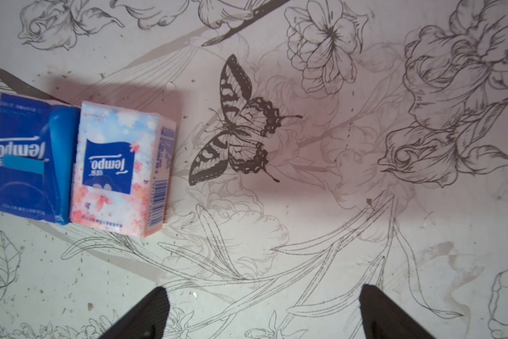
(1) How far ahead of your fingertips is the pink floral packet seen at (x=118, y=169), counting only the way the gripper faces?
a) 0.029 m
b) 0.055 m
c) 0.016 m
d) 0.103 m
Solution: b
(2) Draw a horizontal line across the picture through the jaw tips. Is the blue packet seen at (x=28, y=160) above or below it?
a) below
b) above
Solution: b
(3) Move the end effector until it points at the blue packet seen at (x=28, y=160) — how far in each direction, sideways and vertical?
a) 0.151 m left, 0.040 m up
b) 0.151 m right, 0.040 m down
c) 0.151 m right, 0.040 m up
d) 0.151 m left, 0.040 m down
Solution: a
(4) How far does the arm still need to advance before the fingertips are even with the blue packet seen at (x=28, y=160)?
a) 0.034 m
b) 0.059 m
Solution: b
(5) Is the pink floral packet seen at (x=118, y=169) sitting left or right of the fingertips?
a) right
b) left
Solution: b
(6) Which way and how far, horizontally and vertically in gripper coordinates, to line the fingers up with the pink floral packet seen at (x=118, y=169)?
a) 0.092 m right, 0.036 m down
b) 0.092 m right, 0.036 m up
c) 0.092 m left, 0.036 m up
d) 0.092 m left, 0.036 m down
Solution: c
